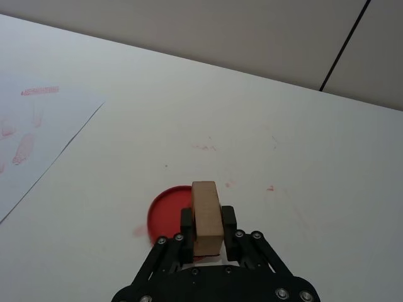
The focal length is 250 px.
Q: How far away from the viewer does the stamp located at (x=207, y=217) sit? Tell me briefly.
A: About 0.162 metres from the camera.
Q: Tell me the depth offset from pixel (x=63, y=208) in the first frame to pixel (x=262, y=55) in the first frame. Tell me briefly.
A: Something like 0.179 metres.
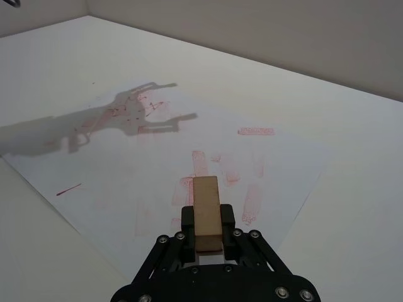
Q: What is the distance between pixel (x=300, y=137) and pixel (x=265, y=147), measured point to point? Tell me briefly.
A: Somewhere around 0.038 metres.
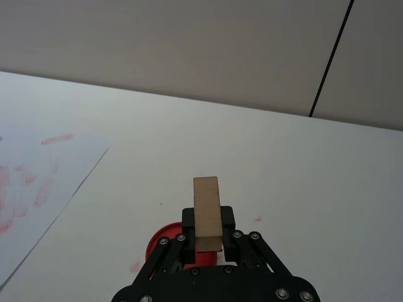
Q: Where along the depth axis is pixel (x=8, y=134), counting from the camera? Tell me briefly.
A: I'd say 0.357 metres.
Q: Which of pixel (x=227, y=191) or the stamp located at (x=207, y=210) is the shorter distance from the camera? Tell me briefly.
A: Pretty sure it's the stamp located at (x=207, y=210).
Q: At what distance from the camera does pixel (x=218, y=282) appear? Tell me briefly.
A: Depth: 0.104 metres.
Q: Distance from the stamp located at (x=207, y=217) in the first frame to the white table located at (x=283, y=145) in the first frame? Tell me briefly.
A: My estimate is 0.166 metres.
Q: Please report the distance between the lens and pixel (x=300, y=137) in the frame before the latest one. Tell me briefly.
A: 0.248 metres, roughly.
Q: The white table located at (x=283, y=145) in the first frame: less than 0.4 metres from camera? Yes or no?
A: yes
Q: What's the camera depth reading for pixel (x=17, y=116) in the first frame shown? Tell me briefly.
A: The camera is 0.269 metres from pixel (x=17, y=116) in the first frame shown.
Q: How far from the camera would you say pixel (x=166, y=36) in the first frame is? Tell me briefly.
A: Approximately 0.404 metres.
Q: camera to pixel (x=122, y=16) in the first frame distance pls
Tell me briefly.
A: Roughly 0.400 metres from the viewpoint.
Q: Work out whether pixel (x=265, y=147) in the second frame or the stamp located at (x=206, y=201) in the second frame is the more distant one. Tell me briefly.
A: Pixel (x=265, y=147) in the second frame is farther.
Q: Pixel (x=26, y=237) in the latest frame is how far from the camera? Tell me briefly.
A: Estimated at 0.246 metres.
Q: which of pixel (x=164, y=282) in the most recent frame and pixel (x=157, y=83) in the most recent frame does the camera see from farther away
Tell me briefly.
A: Pixel (x=157, y=83) in the most recent frame.
